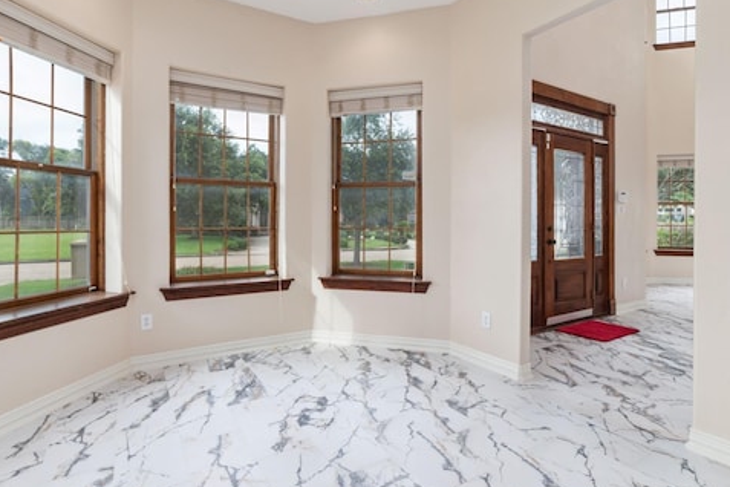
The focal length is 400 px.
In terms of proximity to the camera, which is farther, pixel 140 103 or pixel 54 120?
pixel 140 103

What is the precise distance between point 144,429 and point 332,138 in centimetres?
260

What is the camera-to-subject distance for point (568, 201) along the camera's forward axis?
451 cm

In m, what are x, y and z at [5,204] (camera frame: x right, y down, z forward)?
(-2.01, -0.22, 2.05)

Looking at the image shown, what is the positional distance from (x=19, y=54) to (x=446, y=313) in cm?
342

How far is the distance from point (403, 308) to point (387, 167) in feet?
4.04

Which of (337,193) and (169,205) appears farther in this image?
(337,193)

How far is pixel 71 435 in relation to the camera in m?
1.99

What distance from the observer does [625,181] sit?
4984 millimetres

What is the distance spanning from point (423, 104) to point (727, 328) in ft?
7.77

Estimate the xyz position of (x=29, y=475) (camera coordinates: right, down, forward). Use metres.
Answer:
(-1.46, 1.01, 1.68)

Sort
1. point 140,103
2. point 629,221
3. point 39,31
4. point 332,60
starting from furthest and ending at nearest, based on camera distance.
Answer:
point 629,221 > point 332,60 > point 140,103 > point 39,31

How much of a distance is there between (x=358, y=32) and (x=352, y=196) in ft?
4.67

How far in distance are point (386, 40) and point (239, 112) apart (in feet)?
4.59

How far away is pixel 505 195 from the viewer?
3.01m

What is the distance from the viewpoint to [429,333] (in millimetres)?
3521

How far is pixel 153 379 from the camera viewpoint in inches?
107

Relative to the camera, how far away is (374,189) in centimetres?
361

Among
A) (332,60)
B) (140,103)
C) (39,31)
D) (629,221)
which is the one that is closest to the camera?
(39,31)

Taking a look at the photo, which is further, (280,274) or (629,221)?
(629,221)

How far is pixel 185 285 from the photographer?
3.05 m

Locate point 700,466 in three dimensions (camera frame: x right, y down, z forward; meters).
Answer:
(1.49, 0.99, 2.04)

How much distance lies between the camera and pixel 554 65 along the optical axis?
4129 millimetres
